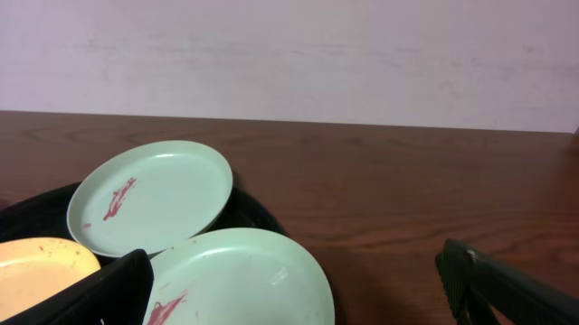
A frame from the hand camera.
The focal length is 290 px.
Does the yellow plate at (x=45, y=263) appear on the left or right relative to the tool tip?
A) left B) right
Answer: A
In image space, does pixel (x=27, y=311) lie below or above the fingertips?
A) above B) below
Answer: B
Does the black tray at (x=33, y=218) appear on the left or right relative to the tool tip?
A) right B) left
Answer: B
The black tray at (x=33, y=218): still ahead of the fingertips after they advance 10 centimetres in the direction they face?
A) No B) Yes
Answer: B
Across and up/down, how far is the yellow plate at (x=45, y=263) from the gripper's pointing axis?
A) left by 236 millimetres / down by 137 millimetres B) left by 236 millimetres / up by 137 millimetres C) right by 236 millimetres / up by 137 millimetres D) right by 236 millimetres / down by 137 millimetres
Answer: A
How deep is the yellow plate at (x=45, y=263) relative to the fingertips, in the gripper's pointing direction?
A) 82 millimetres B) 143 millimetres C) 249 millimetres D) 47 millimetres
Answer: B
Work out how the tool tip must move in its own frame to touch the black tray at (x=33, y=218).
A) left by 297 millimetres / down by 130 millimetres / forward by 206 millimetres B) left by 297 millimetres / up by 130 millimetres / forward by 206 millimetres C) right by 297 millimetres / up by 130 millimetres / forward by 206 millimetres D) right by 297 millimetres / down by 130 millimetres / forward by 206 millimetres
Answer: A
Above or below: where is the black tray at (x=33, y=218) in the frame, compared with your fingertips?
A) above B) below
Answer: A
